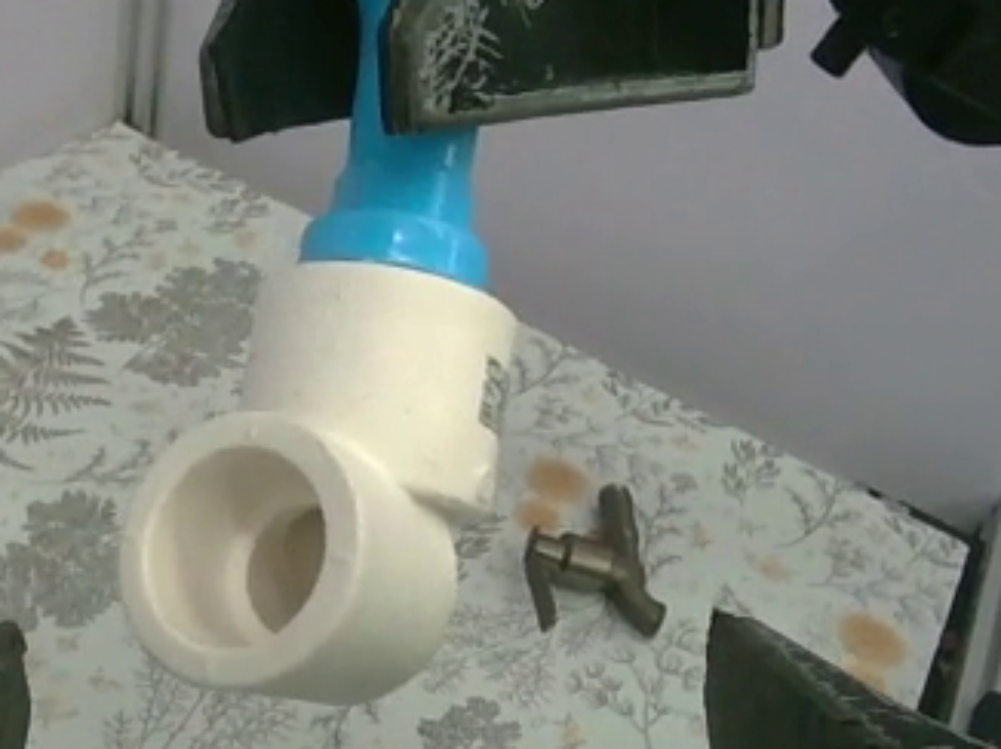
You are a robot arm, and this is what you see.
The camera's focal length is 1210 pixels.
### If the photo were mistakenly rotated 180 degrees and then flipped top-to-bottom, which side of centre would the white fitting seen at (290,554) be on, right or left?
right

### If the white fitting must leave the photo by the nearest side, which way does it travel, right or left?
left

